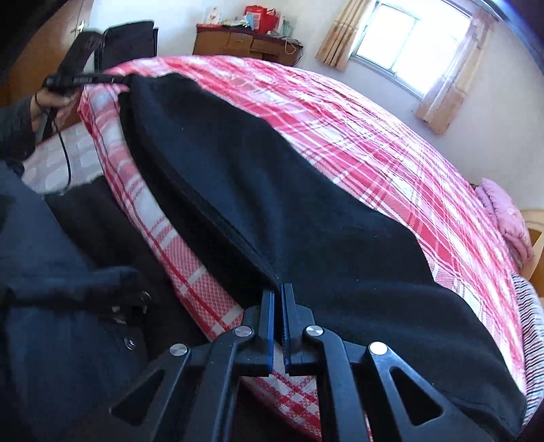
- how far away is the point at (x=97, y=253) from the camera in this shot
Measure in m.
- about 0.144 metres
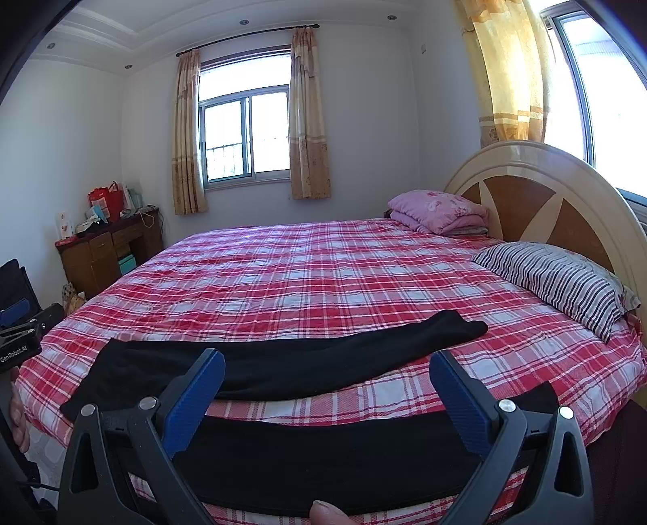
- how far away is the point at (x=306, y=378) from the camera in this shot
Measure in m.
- about 0.382 metres
